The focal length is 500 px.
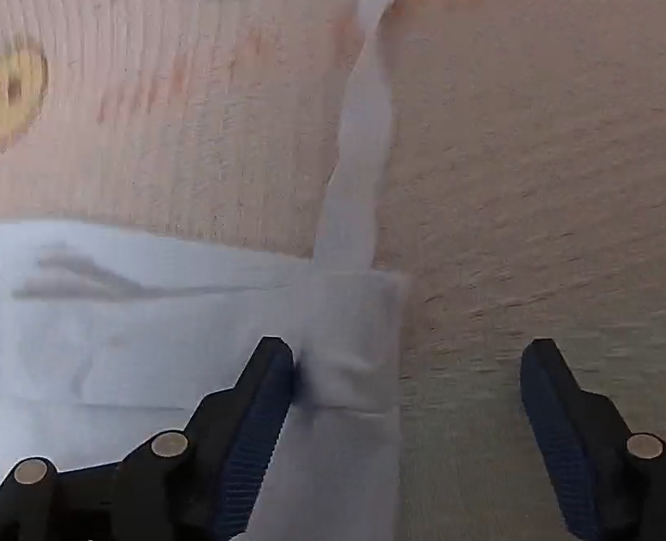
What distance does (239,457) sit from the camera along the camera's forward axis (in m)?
0.082

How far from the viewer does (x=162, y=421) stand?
0.427 feet

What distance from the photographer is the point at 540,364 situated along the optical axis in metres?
0.097

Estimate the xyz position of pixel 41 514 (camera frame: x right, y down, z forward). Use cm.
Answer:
(-4.4, 3.6, 5.8)

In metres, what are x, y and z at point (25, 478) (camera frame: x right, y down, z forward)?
(-0.051, 0.034, 0.065)

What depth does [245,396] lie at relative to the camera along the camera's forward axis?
9.4 cm

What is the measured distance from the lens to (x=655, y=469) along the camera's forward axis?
59mm

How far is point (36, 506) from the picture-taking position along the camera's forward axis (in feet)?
0.196

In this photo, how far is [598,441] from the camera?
0.069m

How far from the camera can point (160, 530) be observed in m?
0.057

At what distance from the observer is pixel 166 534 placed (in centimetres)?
5.7
